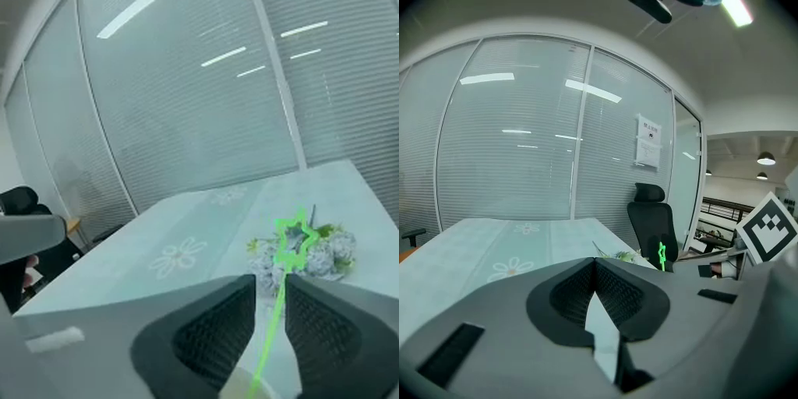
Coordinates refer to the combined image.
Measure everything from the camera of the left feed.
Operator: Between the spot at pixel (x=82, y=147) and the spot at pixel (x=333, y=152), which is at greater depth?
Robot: spot at pixel (x=82, y=147)
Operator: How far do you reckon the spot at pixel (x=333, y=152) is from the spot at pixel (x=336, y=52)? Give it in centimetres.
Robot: 41.7
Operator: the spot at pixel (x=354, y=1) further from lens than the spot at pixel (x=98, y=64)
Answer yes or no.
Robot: no
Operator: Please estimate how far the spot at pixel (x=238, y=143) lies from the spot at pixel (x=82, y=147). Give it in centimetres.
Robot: 126.2
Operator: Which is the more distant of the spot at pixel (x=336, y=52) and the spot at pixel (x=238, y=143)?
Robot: spot at pixel (x=238, y=143)
